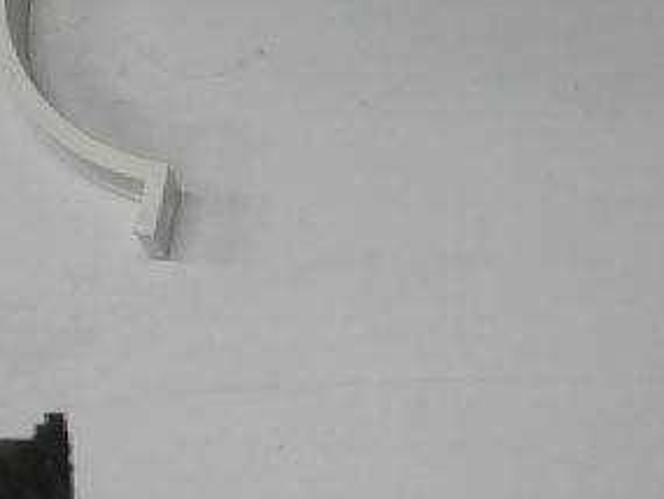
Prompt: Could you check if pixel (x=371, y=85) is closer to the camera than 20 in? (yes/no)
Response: yes

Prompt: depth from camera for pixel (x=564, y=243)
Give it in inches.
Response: around 12.6 in

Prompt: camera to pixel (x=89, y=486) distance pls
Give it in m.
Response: around 0.305 m

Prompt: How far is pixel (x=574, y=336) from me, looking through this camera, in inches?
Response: around 12.3 in

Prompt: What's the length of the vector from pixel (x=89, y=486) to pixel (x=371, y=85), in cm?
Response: around 13.8 cm

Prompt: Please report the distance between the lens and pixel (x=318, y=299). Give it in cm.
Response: around 31.9 cm

